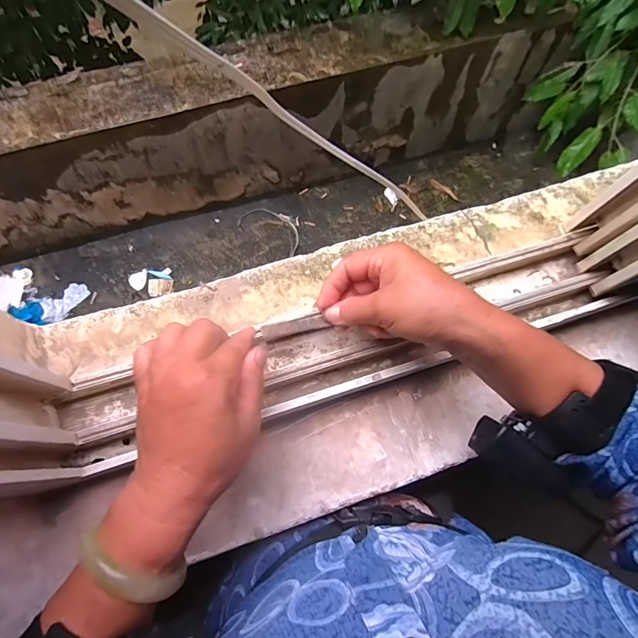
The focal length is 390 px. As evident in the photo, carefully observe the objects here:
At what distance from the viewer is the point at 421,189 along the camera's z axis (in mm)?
1768

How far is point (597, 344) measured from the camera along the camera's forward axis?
0.414 metres

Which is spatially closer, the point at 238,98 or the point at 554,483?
the point at 554,483

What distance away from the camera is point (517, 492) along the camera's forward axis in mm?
309

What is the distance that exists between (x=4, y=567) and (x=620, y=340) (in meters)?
0.566

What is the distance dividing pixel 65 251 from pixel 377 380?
151.2cm

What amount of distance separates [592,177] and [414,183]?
1315 mm

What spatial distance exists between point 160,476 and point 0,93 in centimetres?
147.2

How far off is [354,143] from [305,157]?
7.65 inches

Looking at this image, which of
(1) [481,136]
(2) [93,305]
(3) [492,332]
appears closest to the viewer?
(3) [492,332]

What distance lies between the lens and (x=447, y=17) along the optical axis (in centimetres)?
137.0

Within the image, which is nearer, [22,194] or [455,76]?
[22,194]

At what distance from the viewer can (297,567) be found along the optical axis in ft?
0.954

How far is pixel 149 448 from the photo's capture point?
0.233 meters

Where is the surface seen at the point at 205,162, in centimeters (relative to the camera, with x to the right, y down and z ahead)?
(-41.1, -55.6, 136.7)

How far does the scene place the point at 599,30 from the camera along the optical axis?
4.746ft

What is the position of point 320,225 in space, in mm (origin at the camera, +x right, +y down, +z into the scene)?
(0, -384, 1615)

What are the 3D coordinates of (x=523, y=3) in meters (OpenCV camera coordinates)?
(0.714, -1.113, 1.443)

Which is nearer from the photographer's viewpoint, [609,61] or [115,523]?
[115,523]

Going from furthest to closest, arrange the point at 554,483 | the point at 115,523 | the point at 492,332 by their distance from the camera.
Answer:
the point at 554,483, the point at 492,332, the point at 115,523

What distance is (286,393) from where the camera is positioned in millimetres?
349

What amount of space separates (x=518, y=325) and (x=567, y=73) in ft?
5.520

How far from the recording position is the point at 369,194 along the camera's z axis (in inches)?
66.43
